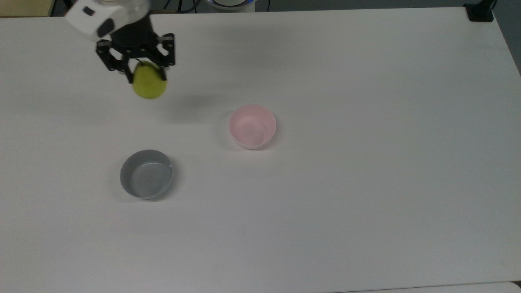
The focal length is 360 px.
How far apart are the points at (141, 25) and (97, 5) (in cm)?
7.6
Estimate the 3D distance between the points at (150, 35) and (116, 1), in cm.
10.4
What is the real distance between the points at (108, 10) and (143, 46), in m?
0.123
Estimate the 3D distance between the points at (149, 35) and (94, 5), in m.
0.108
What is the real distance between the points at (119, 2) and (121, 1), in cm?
0.4
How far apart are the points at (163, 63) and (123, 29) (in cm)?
12.7
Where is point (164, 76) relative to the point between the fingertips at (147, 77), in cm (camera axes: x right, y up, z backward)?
3.8, 0.1, 0.6
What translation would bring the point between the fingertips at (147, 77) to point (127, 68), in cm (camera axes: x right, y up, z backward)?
-2.8, 1.3, 3.3
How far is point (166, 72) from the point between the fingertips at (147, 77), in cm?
4.6
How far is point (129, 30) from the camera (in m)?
0.594
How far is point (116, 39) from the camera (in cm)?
61.3
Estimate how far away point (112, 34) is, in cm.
60.8
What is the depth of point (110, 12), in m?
0.539
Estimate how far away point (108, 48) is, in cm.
66.1
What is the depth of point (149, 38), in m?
0.636
